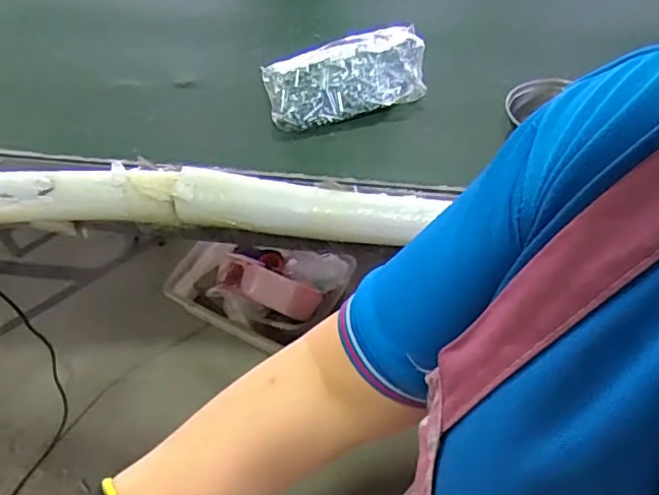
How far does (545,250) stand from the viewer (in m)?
0.24

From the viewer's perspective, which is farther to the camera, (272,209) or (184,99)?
(184,99)

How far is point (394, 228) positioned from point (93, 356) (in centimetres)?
125.7

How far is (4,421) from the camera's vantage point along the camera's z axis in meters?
1.67

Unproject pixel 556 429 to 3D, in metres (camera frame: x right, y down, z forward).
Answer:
(0.083, 0.066, 0.207)

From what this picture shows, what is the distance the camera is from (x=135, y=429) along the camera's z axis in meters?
1.57

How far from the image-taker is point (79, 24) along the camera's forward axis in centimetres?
112.8

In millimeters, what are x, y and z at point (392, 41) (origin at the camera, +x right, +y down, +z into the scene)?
(107, -351, 964)

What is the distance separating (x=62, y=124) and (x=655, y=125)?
1.07 meters

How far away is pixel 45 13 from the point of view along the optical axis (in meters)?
1.13

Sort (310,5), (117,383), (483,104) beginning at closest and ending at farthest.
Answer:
1. (483,104)
2. (310,5)
3. (117,383)

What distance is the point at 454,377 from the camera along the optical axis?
0.850 feet

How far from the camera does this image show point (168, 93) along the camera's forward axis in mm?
1036

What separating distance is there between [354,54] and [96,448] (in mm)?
1228

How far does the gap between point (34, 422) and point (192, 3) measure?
130.3 centimetres

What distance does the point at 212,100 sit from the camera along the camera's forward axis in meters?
1.06

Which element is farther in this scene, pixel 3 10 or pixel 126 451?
pixel 126 451

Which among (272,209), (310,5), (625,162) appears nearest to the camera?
(625,162)

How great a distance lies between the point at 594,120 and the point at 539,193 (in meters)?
0.04

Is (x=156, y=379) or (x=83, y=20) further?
(x=156, y=379)

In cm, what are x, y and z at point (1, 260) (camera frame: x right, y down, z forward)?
(-114.0, 4.6, 196.7)

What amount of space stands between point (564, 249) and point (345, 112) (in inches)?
29.42

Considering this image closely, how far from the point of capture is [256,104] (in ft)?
3.58
